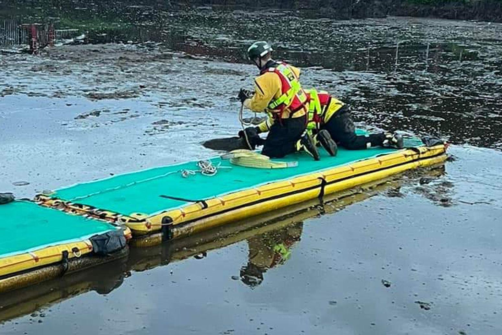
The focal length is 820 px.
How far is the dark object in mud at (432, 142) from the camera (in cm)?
1068.8
